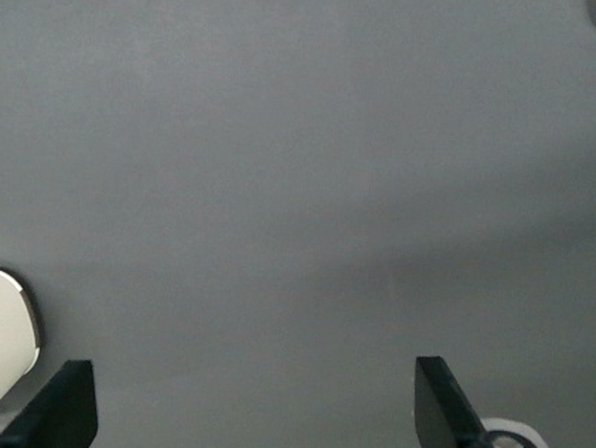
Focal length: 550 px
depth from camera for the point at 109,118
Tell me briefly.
Close to 574 mm.

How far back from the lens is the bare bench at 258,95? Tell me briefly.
Somewhere near 572 mm.

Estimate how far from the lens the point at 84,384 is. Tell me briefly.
Close to 148 mm.

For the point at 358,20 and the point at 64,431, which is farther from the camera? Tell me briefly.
The point at 358,20 is more distant.

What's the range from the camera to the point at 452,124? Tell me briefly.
584 mm from the camera.

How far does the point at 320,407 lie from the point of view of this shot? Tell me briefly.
663 mm.

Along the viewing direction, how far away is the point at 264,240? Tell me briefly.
The depth is 611 mm.

